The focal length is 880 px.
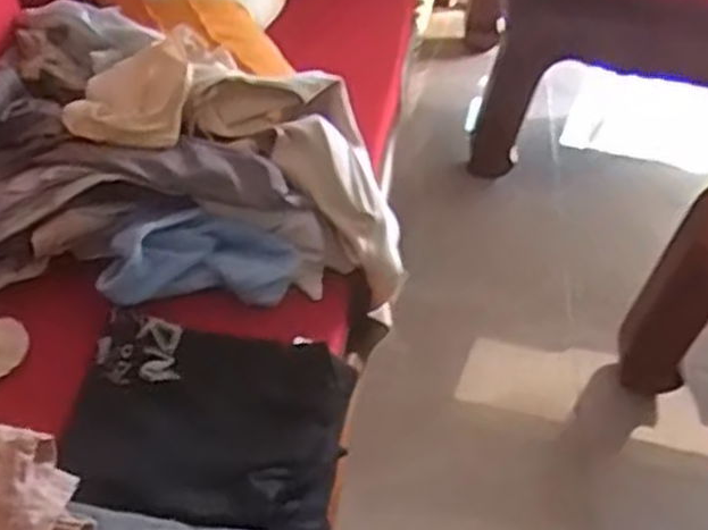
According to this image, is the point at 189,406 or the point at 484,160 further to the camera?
the point at 484,160

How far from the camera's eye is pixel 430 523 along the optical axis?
4.284ft

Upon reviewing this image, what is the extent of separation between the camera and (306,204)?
860 millimetres

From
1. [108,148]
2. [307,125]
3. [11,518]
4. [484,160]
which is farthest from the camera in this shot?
[484,160]

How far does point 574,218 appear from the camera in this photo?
76.38 inches

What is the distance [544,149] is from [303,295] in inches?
50.43

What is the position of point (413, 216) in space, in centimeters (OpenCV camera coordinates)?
(13.0, -11.2, 210.6)

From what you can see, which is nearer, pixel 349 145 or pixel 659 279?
pixel 349 145

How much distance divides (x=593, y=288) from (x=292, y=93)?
1112 mm

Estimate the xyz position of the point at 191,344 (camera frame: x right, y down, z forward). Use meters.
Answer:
(-0.146, 0.072, 0.784)

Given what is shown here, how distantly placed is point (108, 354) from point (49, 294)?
0.343ft

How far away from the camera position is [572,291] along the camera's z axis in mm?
1853

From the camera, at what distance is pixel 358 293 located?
90.6 cm

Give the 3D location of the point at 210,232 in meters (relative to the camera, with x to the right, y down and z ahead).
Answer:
(-0.136, -0.032, 0.829)

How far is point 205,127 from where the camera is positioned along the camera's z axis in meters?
0.866

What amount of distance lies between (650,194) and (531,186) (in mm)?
241

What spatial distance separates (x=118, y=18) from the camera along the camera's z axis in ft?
2.913

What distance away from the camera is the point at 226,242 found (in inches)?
32.82

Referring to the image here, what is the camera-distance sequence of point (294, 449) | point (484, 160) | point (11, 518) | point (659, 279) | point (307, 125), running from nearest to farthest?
point (11, 518) → point (294, 449) → point (307, 125) → point (659, 279) → point (484, 160)

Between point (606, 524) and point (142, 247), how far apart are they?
0.796 metres

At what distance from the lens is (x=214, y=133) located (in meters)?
0.868

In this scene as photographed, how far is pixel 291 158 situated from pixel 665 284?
0.782 m

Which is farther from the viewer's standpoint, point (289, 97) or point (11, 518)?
point (289, 97)
